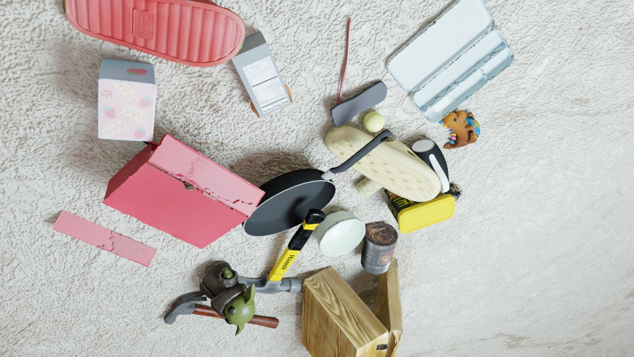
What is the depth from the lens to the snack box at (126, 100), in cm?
69.5
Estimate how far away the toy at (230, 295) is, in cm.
102.8
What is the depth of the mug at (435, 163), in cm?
96.4
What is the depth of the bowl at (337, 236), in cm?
104.2
